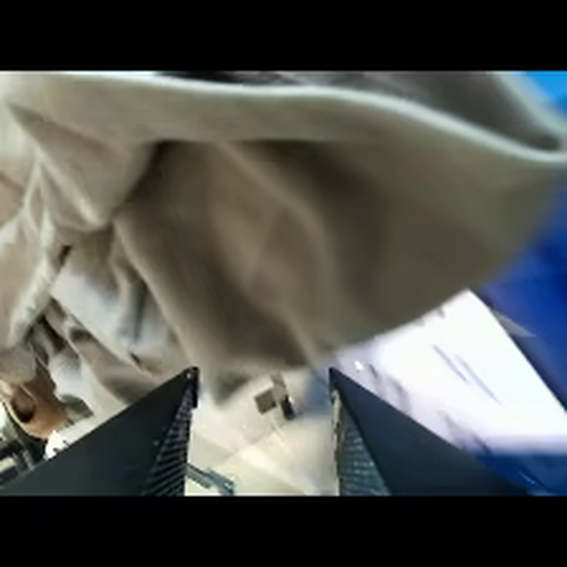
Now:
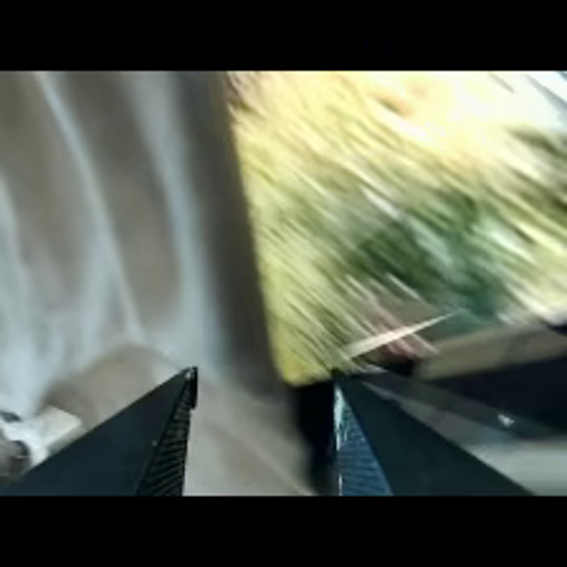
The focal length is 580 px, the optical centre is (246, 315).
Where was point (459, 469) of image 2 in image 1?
on the gripper
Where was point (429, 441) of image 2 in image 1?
on the gripper
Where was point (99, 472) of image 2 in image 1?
on the gripper
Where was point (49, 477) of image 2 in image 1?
on the gripper
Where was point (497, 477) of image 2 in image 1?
on the gripper
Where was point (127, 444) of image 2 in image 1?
on the gripper
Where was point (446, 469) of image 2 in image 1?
on the gripper
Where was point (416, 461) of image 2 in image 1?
on the gripper
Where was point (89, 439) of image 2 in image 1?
on the gripper
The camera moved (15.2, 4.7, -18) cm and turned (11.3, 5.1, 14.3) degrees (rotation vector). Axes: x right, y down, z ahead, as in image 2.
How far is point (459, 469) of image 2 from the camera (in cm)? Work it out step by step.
In image 1: it moves with the camera, so can't triangulate
Depth: about 11.0 cm
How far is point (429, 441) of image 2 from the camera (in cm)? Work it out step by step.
In image 1: it moves with the camera, so can't triangulate
Depth: about 12.1 cm
